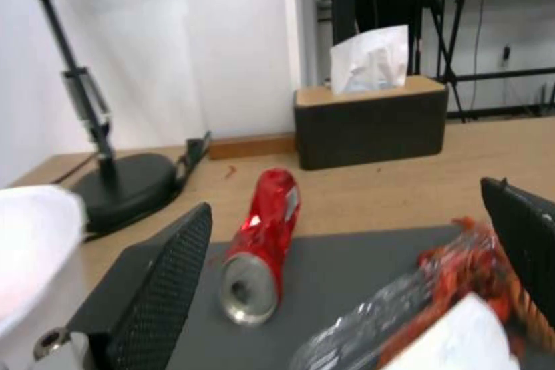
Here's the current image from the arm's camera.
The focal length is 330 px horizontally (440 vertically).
(1) Can I get the width of the can seen at column 256, row 256?
A. 3.9 inches
B. 2.0 inches
C. 7.7 inches
D. 15.2 inches
Solution: B
